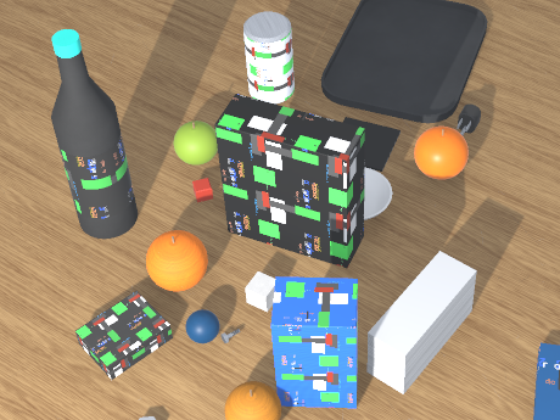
the block at (420, 322) depth	1.3 metres
the box at (315, 341) depth	1.2 metres
the cube at (202, 190) depth	1.5 metres
